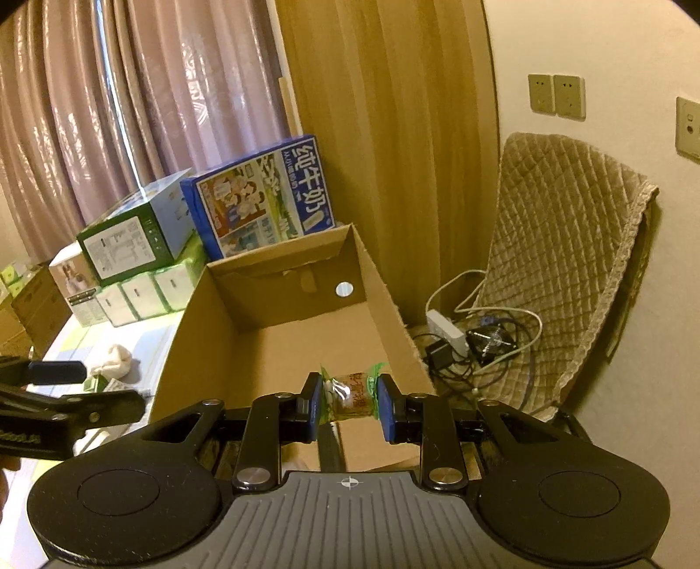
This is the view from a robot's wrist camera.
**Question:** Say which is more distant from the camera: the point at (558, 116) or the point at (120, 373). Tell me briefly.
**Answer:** I think the point at (558, 116).

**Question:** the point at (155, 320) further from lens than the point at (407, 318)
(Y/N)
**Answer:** N.

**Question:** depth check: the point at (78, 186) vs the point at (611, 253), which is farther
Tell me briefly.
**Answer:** I think the point at (78, 186).

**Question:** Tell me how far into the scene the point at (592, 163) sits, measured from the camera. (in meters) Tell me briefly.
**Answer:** The point at (592, 163) sits about 0.405 meters away.

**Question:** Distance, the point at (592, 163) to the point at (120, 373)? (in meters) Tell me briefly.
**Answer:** About 0.852 meters apart.

